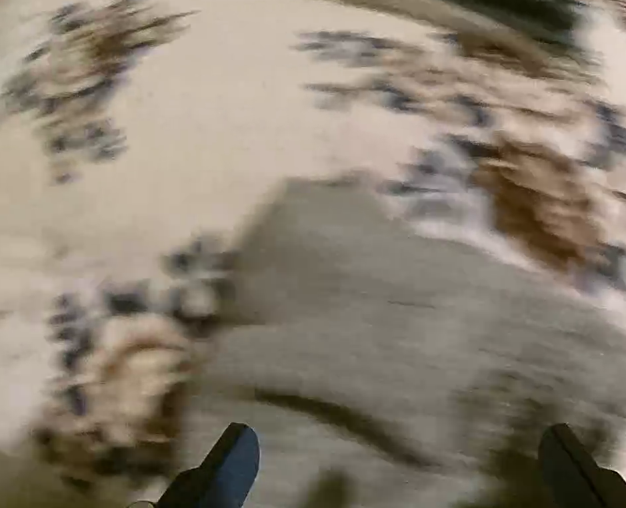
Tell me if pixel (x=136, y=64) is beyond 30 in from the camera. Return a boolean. False
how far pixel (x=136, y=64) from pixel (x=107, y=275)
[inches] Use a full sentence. The direct distance between pixel (x=136, y=64) and pixel (x=107, y=275) works out to 8.2 in.
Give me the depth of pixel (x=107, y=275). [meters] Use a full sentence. In camera coordinates, pixel (x=107, y=275) has a depth of 0.287 m.
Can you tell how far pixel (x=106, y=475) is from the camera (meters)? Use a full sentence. Pixel (x=106, y=475) lies at roughly 0.245 m from the camera.
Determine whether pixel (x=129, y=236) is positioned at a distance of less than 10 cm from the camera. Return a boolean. False
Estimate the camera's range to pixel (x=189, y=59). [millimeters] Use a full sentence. The distance between the lens and pixel (x=189, y=59) is 356 mm.
